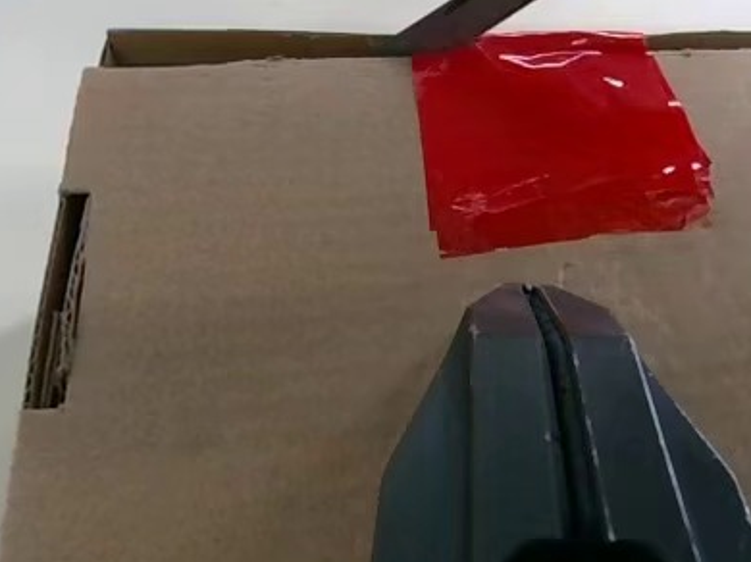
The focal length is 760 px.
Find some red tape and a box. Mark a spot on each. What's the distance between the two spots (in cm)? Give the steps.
Red tape: pixel (557, 135), depth ≈ 12.8 cm
Box: pixel (253, 301), depth ≈ 10.4 cm
Gap across the image ≈ 5.2 cm
Depth gap = 12.8 − 10.4 = 2.4 cm
Distance = √(gap across the image² + depth gap²) = √(5.2² + 2.4²) = 5.7 cm
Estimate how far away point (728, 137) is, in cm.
13.3
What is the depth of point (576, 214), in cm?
11.9
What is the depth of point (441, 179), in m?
0.120
